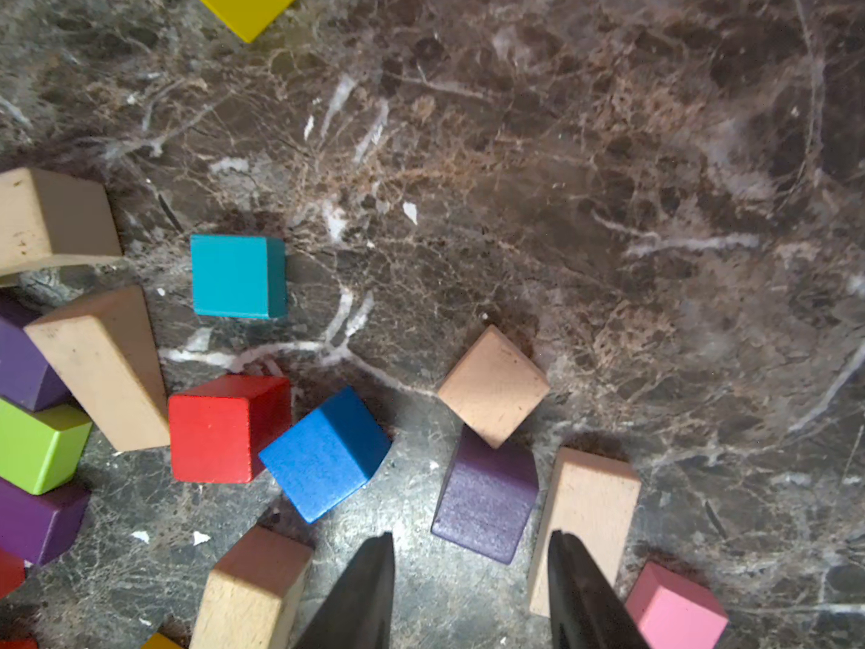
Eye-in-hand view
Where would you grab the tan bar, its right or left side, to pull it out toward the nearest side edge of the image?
right
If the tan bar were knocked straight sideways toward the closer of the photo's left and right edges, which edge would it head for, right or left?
right
